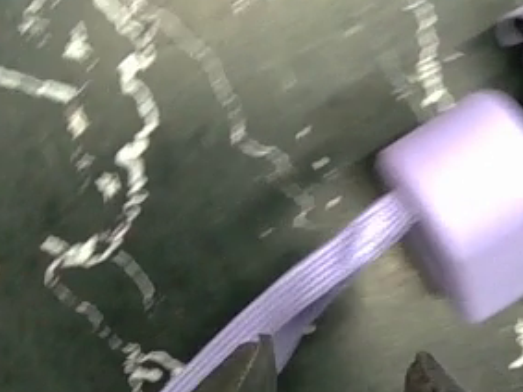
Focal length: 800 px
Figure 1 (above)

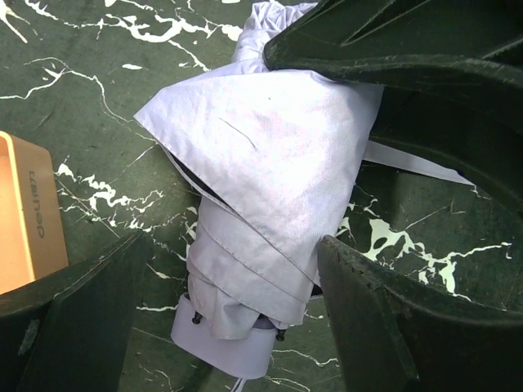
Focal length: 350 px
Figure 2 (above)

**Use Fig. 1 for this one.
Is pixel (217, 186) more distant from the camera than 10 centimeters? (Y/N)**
Y.

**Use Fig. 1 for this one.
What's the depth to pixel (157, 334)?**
18.0 centimeters.

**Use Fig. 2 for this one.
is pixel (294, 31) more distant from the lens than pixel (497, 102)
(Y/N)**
Y.

